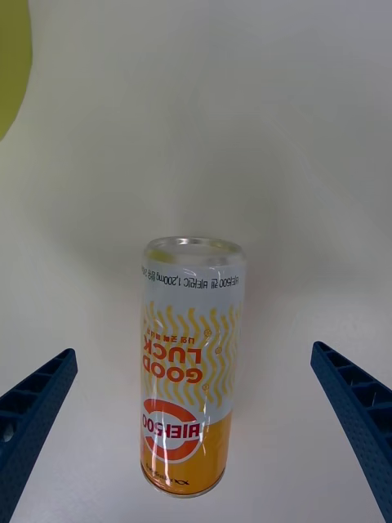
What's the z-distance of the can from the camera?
Somewhere near 152 mm.
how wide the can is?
47 mm wide.
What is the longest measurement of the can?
That's around 140 mm.
